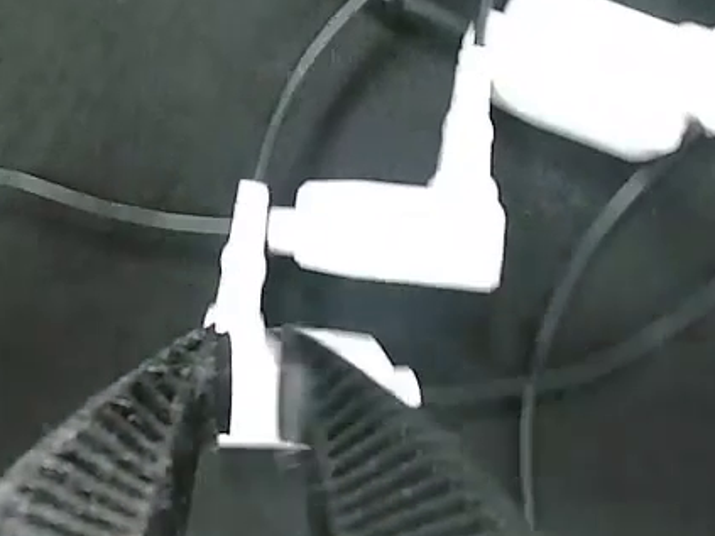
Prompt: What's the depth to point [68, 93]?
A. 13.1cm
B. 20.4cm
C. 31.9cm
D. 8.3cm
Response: B

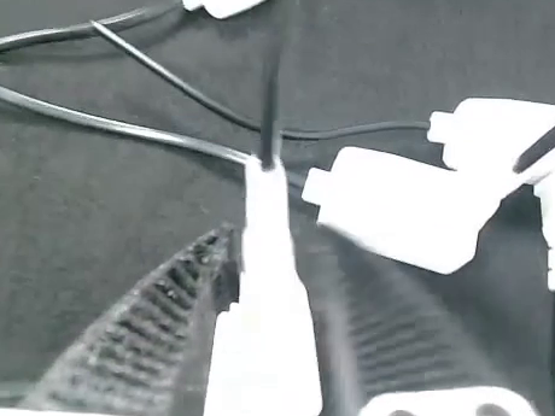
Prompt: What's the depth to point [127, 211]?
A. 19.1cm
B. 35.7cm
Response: A

